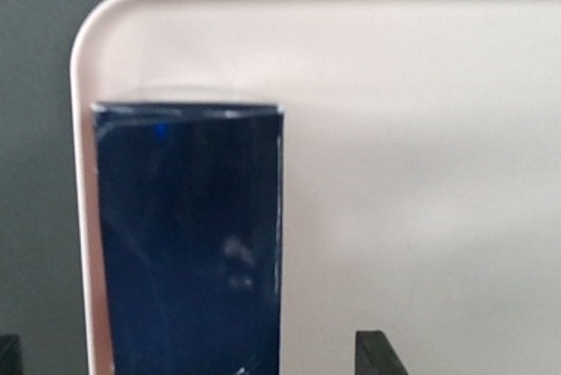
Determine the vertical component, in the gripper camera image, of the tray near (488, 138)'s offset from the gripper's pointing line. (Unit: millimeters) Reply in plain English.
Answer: It's 40 mm up.
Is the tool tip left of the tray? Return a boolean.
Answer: True
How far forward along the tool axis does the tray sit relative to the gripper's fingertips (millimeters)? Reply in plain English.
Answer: Approx. 108 mm.
